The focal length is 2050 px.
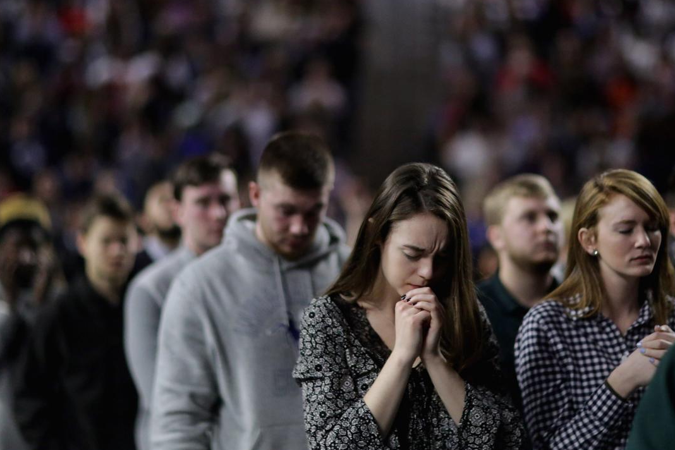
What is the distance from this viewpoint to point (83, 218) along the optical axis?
31.9 ft

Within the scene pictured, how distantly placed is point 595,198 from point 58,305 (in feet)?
13.0

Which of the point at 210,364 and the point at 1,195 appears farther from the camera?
the point at 1,195

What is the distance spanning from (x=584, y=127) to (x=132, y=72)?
21.2ft

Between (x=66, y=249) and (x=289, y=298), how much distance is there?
1302 centimetres

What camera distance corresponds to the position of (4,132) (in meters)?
24.1

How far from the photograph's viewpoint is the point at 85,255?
10523mm

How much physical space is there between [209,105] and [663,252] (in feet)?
57.7

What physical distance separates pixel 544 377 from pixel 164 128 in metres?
18.1

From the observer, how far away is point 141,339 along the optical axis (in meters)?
7.88

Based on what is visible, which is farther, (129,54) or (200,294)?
(129,54)

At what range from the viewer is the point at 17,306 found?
9.73 metres

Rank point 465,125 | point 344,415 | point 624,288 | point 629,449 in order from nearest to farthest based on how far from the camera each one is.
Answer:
point 629,449 < point 344,415 < point 624,288 < point 465,125

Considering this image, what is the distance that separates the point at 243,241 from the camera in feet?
22.1

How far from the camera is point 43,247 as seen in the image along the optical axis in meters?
9.91

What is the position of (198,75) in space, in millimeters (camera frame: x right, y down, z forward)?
(-1664, -1793, 24650)

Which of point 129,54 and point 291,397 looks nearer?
point 291,397

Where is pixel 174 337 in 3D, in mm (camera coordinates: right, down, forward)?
(-512, 351, 6437)

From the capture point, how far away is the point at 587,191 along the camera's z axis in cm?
582

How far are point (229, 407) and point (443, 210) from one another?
1.57 meters

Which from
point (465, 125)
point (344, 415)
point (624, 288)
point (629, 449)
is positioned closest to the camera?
point (629, 449)

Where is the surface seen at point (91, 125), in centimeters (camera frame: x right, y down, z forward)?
(-284, -115, 2378)

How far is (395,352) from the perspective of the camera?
4765 mm
